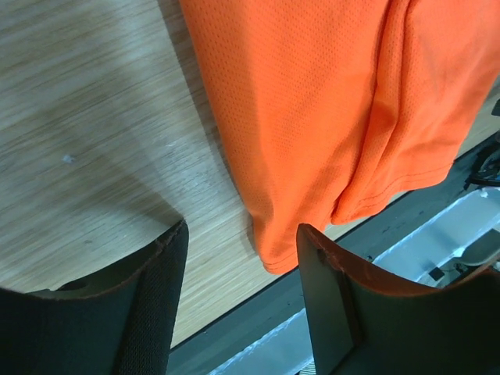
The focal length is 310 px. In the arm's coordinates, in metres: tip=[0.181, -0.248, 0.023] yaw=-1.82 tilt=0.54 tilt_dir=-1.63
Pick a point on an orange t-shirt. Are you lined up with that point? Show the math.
Orange t-shirt: at (346, 103)
Where the gripper would land: (229, 207)
Gap right in the image ≈ 0.059 m
Gap up in the image ≈ 0.047 m
Image right, in the arm's axes = (cos(yaw), sin(yaw)) = (cos(-1.82), sin(-1.82)) = (-0.247, -0.969)
Image up, in the arm's axes = (-sin(yaw), cos(yaw)) = (0.969, -0.247)
Move = gap right * image right + gap up * image up = 0.059 * (-0.247, -0.969) + 0.047 * (0.969, -0.247) = (0.031, -0.069) m
Target = tip + move = (0.181, -0.248) + (0.031, -0.069) = (0.212, -0.317) m
Length of the move = sqrt(0.031^2 + (-0.069)^2) = 0.076 m
Lined up (within 0.02 m)? 0.076 >= 0.02, so no
